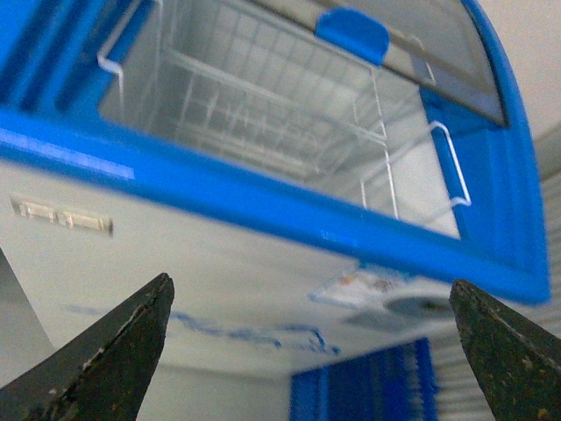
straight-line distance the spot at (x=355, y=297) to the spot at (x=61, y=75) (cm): 26.9
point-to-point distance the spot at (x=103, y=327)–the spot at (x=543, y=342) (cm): 9.3
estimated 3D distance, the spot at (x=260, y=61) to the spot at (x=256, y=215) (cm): 47.3
